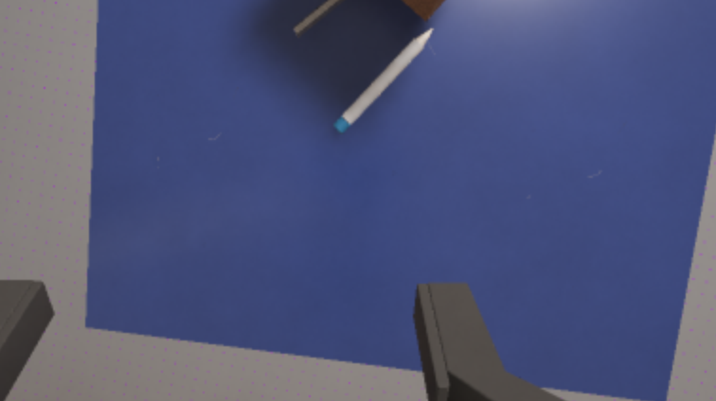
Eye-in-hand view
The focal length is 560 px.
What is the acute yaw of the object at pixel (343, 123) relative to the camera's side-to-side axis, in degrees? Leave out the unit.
46

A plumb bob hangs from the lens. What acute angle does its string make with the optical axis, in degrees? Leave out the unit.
9

